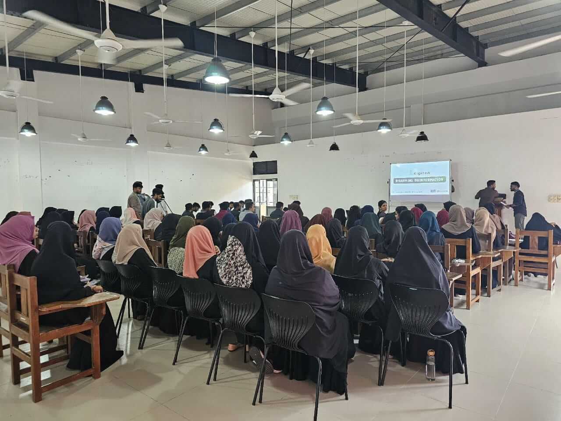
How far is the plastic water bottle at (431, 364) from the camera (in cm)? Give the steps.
Edges: (430, 349), (430, 380)
Actual size ≈ 24.3 cm
Size in pixels = 380 - 349 = 31 px
Focal length ≈ 370 px
Depth = focal length × actual size / size in pixels = 370 × 24.3 / 31 = 290.0 cm
